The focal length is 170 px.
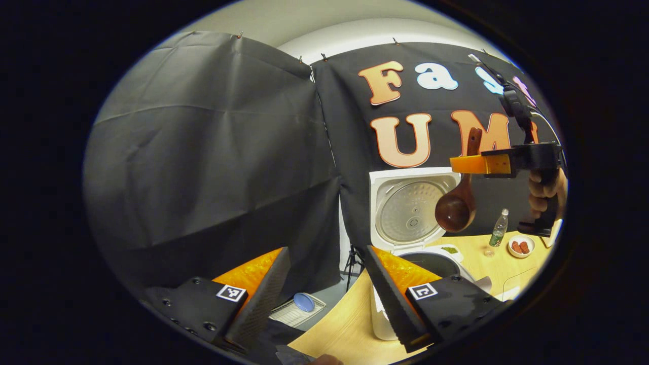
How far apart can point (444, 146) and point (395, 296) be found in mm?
816

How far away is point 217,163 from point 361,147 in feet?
2.549

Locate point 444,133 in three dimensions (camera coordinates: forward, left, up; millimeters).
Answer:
(588, -586, 276)

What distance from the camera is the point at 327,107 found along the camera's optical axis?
972 mm

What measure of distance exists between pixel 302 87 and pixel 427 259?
3.808 feet

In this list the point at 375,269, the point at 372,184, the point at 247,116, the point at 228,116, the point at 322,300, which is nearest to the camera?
the point at 375,269

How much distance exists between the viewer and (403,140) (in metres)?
0.746

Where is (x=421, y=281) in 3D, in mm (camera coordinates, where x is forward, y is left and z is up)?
(70, -62, -70)

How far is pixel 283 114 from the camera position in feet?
2.214

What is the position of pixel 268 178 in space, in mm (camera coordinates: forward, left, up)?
(581, 208, 21)

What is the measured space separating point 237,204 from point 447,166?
0.909 m

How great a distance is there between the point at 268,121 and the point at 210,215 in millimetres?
459

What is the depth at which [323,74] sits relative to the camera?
94.4 centimetres

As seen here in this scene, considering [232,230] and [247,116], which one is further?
[247,116]

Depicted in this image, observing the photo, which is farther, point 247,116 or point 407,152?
point 407,152

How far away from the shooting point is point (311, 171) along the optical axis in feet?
2.701

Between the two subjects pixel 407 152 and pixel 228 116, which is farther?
pixel 407 152

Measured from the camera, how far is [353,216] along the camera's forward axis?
1.064 meters

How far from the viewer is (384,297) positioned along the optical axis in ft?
0.245

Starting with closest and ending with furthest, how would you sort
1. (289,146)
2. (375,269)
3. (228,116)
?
(375,269) → (228,116) → (289,146)

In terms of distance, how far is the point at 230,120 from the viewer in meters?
0.445

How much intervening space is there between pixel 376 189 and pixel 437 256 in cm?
28.6

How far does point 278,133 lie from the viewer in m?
0.636
